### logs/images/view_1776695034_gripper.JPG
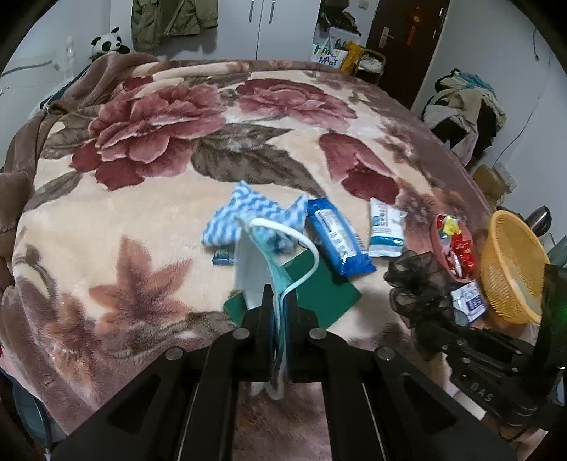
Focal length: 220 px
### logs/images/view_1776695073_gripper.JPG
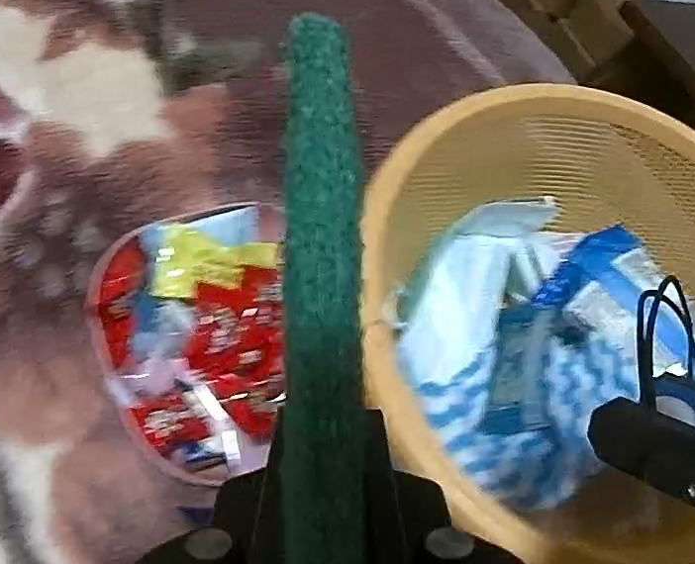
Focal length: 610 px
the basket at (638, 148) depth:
0.340 meters
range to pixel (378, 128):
0.406 meters
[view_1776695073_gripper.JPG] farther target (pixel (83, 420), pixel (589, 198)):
Pixel (589, 198)
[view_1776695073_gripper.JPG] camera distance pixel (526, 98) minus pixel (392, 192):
0.044 meters
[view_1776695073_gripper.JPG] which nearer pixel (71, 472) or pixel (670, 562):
Pixel (670, 562)
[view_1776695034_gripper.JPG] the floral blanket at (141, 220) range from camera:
0.291 meters
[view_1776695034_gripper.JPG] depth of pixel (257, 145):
0.436 meters
